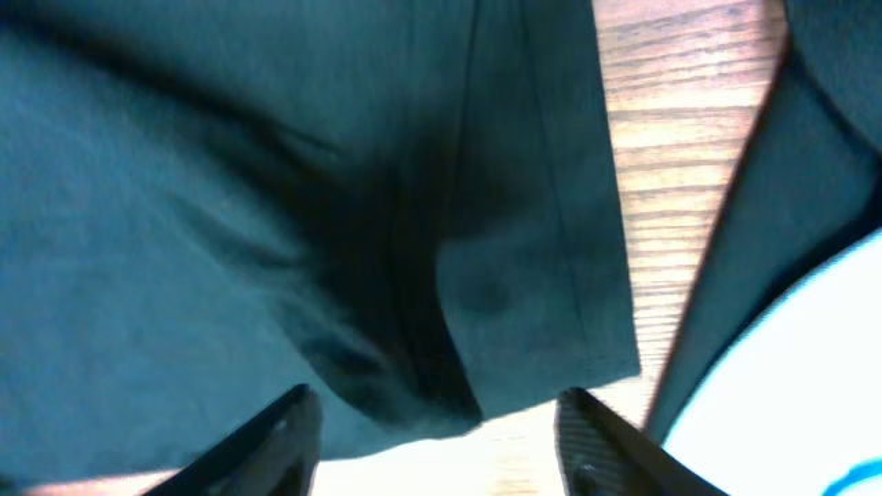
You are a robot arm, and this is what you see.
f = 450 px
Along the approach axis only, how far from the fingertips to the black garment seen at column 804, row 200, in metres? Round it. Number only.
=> 0.06
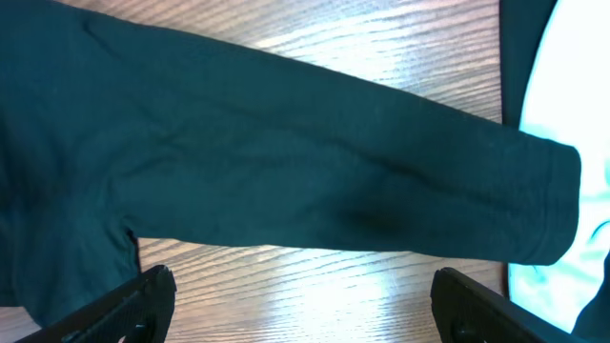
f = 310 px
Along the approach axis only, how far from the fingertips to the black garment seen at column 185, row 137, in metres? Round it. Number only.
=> 0.23
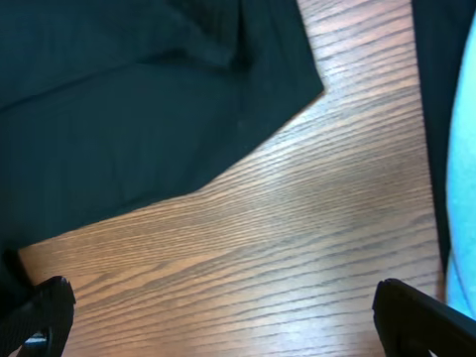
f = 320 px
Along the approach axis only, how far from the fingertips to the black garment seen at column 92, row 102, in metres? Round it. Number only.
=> 0.25
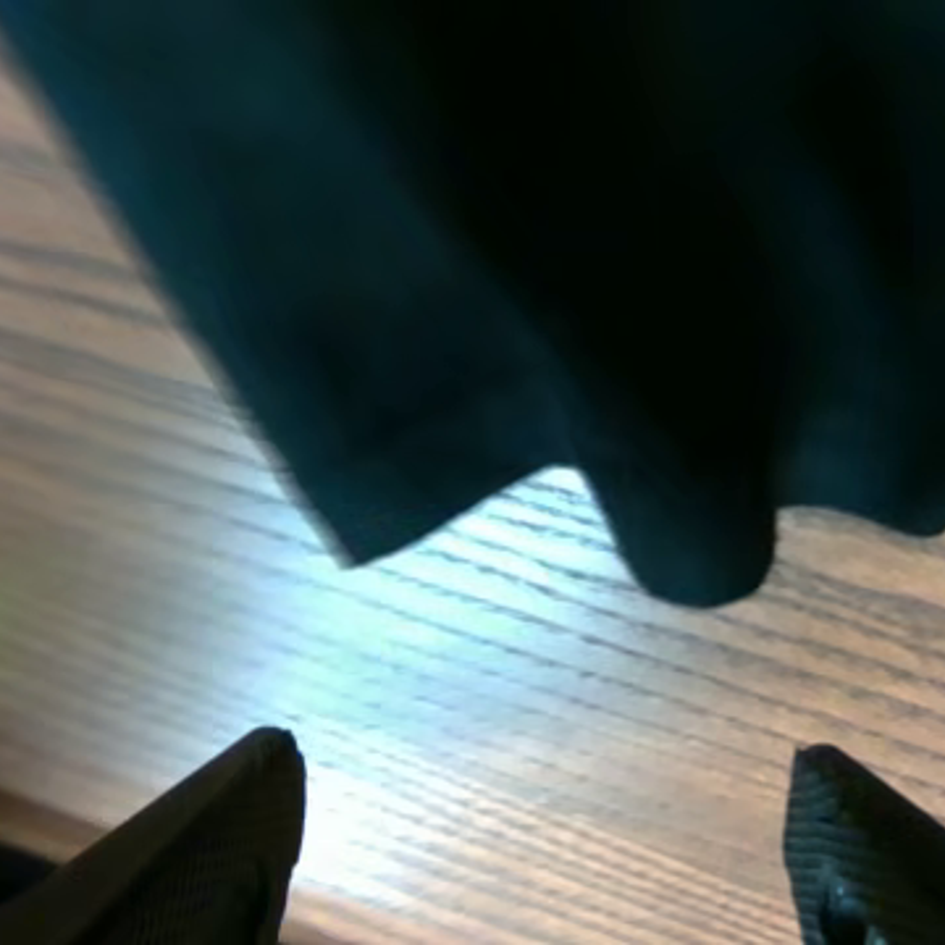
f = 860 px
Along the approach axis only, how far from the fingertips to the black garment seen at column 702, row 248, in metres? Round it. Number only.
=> 0.03
